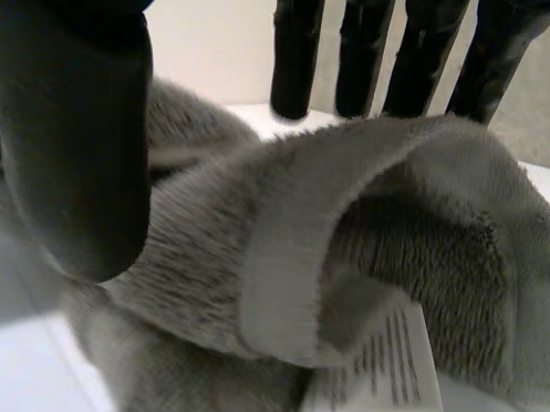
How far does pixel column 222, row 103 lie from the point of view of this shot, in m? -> about 0.775 m
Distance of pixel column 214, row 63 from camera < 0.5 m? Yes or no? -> no
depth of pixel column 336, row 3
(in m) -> about 0.710 m
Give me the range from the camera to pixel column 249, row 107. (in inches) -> about 30.5 in
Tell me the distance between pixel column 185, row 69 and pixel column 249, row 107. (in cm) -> about 12.6 cm
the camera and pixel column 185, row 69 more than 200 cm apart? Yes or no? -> no
